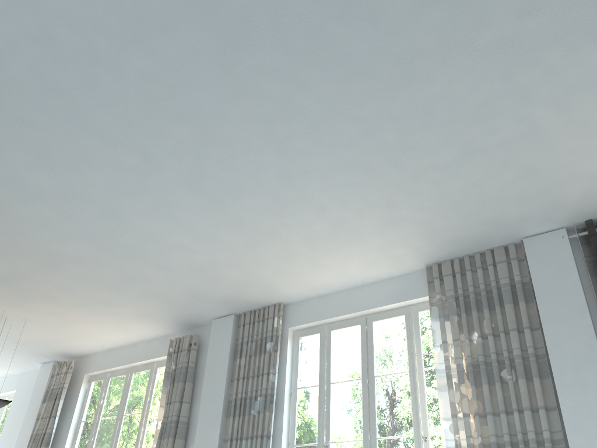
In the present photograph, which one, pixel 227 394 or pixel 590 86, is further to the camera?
pixel 227 394

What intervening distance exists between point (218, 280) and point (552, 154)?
3.65m

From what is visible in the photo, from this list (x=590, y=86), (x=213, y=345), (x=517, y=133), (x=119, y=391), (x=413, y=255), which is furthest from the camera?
(x=119, y=391)

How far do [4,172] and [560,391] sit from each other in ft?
16.1

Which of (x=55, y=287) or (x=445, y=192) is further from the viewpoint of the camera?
(x=55, y=287)

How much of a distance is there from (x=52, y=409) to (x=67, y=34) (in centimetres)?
657

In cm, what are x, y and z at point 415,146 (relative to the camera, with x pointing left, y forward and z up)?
(-88, 390, 64)

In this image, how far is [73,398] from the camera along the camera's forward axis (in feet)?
26.3

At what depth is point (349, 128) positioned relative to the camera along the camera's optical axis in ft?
12.4

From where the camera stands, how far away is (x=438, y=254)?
521cm

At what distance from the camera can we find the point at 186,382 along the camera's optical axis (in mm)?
6493

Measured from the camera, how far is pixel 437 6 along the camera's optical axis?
2.93 metres

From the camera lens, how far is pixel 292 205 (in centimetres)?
461

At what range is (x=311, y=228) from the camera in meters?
4.91

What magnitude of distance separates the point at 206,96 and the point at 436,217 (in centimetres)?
233

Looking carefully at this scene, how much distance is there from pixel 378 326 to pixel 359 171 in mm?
2108

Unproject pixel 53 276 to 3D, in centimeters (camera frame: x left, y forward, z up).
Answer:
(285, 601, -53)

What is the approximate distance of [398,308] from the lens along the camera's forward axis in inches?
219

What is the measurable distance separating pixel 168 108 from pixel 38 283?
12.0 ft

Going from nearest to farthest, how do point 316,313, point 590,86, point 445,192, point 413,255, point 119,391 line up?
point 590,86, point 445,192, point 413,255, point 316,313, point 119,391

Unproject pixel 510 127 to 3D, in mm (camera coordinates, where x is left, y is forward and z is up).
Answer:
(-1515, 3696, 737)

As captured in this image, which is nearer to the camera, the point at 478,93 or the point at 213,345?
the point at 478,93

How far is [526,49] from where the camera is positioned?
3143 millimetres
